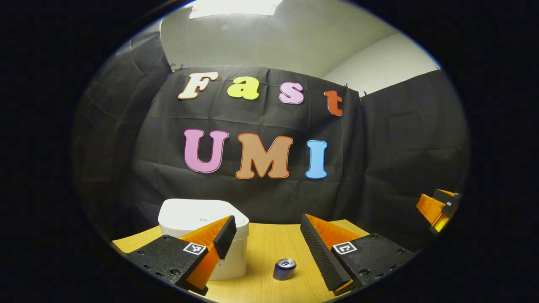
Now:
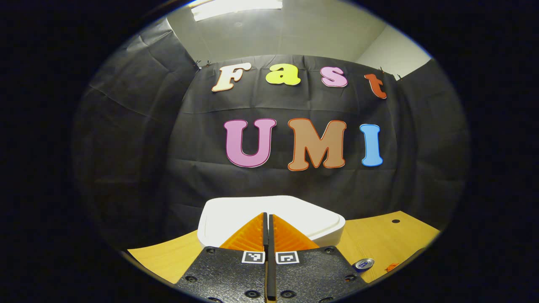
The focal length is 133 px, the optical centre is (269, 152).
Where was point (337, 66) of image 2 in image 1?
[298, 82]
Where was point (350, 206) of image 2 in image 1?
[293, 212]
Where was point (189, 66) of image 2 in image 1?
[163, 69]
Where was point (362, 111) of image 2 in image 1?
[311, 128]
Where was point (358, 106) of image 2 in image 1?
[308, 123]
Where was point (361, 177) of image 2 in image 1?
[305, 187]
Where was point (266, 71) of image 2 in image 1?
[229, 83]
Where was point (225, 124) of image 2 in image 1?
[185, 132]
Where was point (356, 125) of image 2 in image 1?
[303, 140]
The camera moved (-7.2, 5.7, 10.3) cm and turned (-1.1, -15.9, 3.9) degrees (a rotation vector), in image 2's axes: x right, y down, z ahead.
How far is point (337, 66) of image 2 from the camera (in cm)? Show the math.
In image 1: (298, 82)
Lens distortion: too large to triangulate
Estimated depth ≈ 68.1 cm
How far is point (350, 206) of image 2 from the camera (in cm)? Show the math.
In image 1: (293, 212)
Lens distortion: too large to triangulate
Estimated depth ≈ 61.8 cm
